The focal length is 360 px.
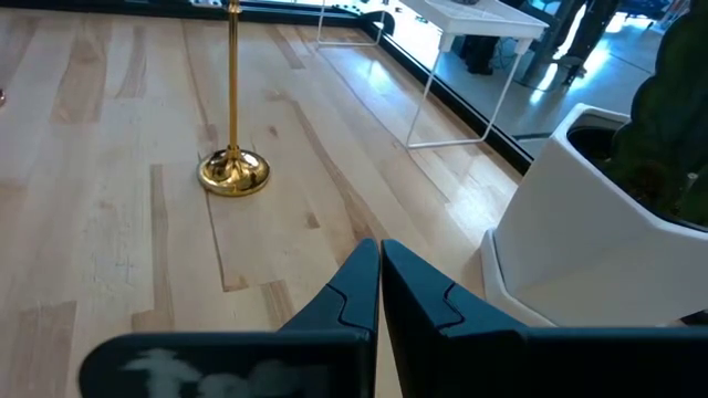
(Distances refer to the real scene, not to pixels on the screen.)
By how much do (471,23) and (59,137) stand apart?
40.8 centimetres

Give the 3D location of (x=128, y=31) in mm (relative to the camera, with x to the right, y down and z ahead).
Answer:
(-342, -252, 544)

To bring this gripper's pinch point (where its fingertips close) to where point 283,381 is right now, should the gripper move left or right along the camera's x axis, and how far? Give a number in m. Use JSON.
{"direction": "left", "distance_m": 0.017}

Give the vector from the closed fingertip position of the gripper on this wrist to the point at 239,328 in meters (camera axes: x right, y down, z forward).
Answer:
(-0.084, 0.068, 0.125)

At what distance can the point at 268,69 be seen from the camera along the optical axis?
0.532 m

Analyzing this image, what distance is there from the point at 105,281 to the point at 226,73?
0.345 metres

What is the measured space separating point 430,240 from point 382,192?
0.071 m

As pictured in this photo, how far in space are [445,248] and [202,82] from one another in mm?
370

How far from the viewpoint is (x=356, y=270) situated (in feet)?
0.270

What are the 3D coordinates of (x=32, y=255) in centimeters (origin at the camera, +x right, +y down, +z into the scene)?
(-22.0, 4.1, 24.5)

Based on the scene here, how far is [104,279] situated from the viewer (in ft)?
0.796

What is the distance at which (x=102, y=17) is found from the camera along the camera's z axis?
1.851 ft

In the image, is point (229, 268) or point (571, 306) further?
point (229, 268)

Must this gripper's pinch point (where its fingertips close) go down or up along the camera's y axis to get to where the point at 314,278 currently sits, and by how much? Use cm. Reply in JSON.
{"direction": "down", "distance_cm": 4.4}

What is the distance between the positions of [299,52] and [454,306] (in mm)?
605

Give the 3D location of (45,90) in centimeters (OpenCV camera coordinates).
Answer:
(-33.6, -11.6, 39.0)

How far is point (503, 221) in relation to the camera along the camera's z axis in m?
0.282

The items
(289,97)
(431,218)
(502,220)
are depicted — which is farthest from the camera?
(289,97)

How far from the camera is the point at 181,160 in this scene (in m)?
0.346

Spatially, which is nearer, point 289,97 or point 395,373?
point 395,373

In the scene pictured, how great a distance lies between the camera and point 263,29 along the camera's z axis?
65.5 cm

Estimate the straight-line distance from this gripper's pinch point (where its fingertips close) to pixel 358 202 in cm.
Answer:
23.9

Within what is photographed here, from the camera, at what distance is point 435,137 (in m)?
0.469

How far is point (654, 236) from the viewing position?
0.175m

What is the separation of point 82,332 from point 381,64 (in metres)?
0.561

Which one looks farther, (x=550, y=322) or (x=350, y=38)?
(x=350, y=38)

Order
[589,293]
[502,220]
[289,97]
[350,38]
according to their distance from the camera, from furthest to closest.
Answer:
[350,38], [289,97], [502,220], [589,293]
